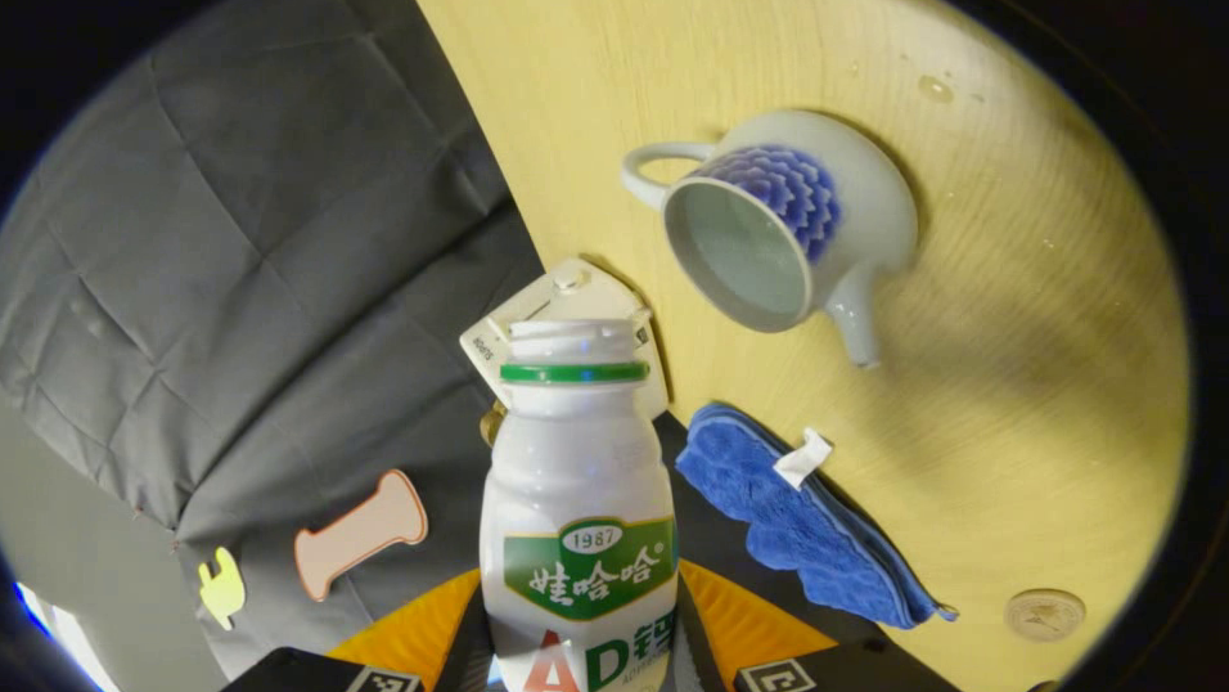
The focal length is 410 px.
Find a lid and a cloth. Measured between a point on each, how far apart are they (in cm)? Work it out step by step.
Lid: pixel (567, 350), depth ≈ 10.1 cm
Cloth: pixel (813, 537), depth ≈ 31.6 cm
Offset across the image ≈ 28.3 cm
Depth offset = 31.6 - 10.1 = 21.5 cm
Distance = √(offset across the image² + depth offset²) = √(28.3² + 21.5²) = 35.5 cm
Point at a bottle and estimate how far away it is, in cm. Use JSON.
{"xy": [579, 558], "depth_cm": 9.3}
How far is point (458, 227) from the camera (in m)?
0.601
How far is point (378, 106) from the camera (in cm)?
47.8
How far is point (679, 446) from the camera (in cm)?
55.9
